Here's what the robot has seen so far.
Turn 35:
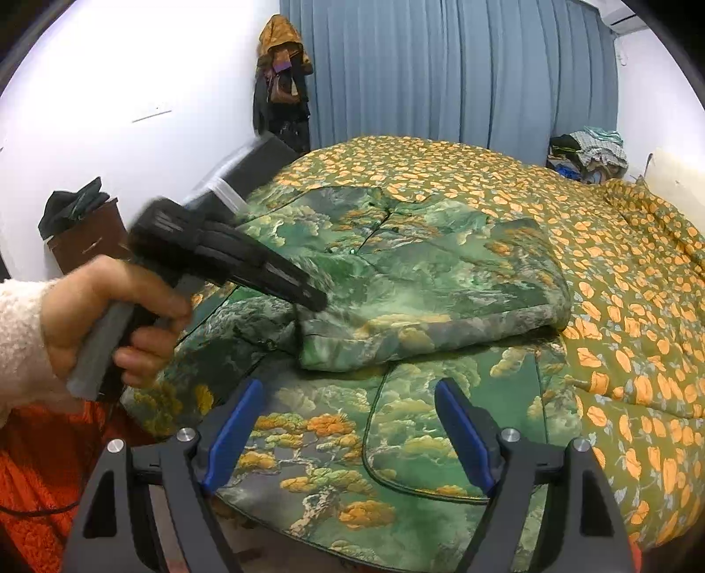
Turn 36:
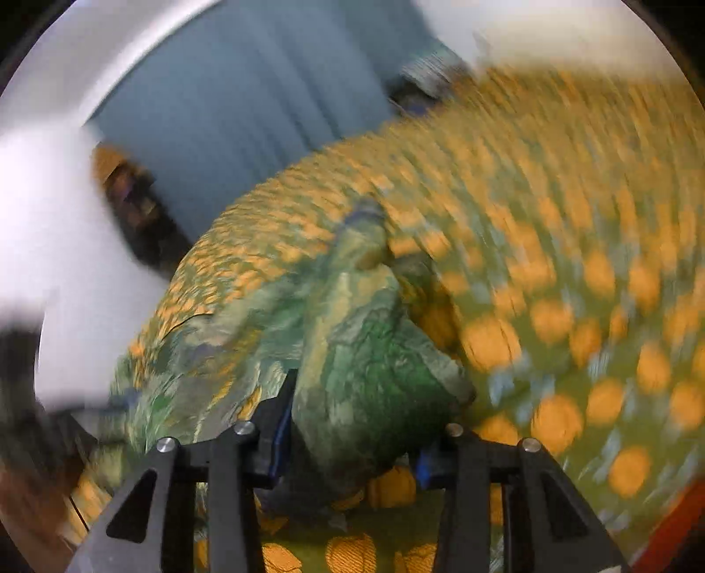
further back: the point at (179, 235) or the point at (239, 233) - The point at (179, 235).
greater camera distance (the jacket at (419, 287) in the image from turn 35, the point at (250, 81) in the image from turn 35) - The point at (250, 81) in the image from turn 35.
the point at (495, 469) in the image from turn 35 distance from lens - 0.060 meters.
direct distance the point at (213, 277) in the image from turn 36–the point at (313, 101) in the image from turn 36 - 1.976 meters.
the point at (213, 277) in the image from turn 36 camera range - 0.652 meters.
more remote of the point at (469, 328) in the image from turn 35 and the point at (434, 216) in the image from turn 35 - The point at (434, 216) in the image from turn 35.
